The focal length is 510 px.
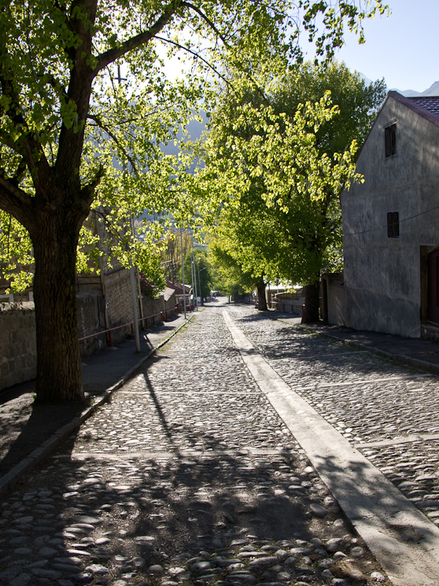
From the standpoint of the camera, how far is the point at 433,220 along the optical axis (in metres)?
14.7

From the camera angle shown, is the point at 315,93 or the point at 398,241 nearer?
the point at 398,241

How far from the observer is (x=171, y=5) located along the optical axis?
8802mm

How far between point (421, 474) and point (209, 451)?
2.43 metres

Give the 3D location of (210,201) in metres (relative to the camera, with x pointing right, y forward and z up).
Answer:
(-0.22, 12.64, 2.26)

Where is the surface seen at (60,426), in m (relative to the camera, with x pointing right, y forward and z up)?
(-2.28, 7.37, -1.92)

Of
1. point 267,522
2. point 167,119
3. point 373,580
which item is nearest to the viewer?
point 373,580

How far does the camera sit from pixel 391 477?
4.92 meters

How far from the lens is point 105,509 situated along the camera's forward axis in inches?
175

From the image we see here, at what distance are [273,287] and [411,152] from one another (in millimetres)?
59801

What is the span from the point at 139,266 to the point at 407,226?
353 inches

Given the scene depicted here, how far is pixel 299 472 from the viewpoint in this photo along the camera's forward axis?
5.39m

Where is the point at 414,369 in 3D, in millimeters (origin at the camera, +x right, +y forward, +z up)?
(4224, 11097, -1655)

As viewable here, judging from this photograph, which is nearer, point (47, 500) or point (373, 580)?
point (373, 580)

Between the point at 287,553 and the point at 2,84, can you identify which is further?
the point at 2,84

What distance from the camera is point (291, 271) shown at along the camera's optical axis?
25.0m

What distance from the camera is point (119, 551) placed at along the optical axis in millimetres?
3649

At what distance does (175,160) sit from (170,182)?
0.78 m

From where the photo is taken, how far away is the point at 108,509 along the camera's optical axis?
4.44 m

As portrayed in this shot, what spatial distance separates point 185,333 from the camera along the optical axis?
28.6 m

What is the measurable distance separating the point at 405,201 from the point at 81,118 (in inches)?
455

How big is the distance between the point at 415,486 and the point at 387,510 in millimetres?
566

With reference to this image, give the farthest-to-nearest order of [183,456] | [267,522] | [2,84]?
[2,84] → [183,456] → [267,522]
